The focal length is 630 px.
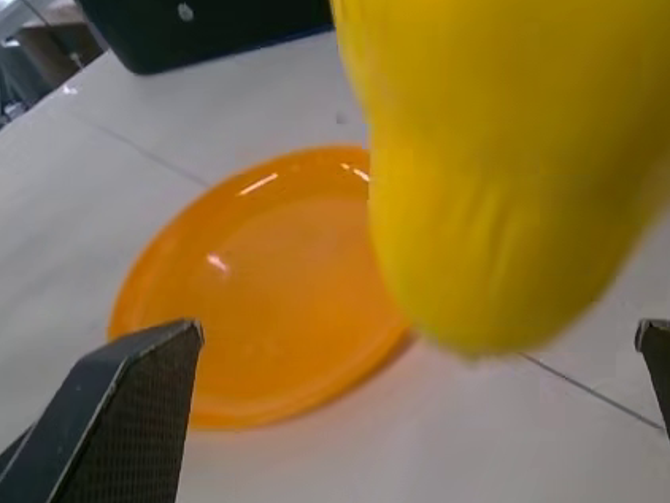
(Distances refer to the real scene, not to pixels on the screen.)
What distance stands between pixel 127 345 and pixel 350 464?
0.629 feet

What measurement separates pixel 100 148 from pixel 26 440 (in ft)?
1.801

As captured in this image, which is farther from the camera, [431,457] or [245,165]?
[245,165]

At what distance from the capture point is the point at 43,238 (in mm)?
488

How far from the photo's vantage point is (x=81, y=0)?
64.4cm

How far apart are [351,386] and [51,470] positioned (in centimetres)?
23.0

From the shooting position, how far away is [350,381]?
27.1cm

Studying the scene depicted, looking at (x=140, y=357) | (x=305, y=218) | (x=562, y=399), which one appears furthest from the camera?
(x=305, y=218)

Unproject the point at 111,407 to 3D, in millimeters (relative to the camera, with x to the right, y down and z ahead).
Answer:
(-24, 17, 67)

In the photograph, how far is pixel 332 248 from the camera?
35.3 centimetres

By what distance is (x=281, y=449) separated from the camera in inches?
10.68

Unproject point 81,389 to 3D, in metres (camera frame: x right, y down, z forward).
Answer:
(-0.029, 0.016, 0.070)

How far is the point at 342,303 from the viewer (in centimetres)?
31.7

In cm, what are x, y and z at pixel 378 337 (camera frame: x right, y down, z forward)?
(2.0, 3.9, 28.3)

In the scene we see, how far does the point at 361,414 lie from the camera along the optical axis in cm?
27.1

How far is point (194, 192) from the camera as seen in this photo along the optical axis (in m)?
0.453

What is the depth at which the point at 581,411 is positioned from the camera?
0.239 metres

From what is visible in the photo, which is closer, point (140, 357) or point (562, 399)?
point (140, 357)

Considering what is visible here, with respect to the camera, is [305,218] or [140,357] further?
[305,218]

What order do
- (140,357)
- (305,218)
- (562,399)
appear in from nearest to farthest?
1. (140,357)
2. (562,399)
3. (305,218)

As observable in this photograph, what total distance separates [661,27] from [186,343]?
8.1 centimetres

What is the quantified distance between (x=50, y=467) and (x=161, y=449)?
0.072ft
